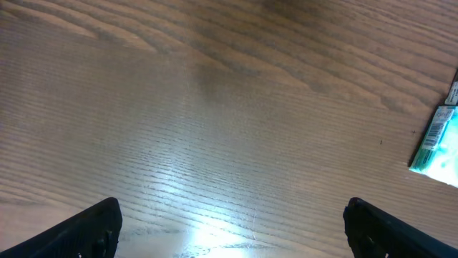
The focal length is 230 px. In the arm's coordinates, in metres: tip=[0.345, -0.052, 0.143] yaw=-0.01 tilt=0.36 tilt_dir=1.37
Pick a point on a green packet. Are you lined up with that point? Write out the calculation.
Green packet: at (434, 163)
Going straight down, the gripper lands at: (219, 146)
Gap right in the image ≈ 0.218 m
Gap up in the image ≈ -0.012 m
Image right, in the arm's axes = (cos(yaw), sin(yaw)) = (cos(-0.01), sin(-0.01)) = (1.000, -0.010)
Image up, in the arm's axes = (-sin(yaw), cos(yaw)) = (0.010, 1.000)
Move = gap right * image right + gap up * image up = 0.218 * (1.000, -0.010) + (-0.012) * (0.010, 1.000) = (0.218, -0.014) m
Goal = tip + move = (0.345, -0.052) + (0.218, -0.014) = (0.563, -0.066) m
Length of the move = sqrt(0.218^2 + (-0.014)^2) = 0.218 m
Lined up (within 0.02 m)? 0.218 >= 0.02, so no
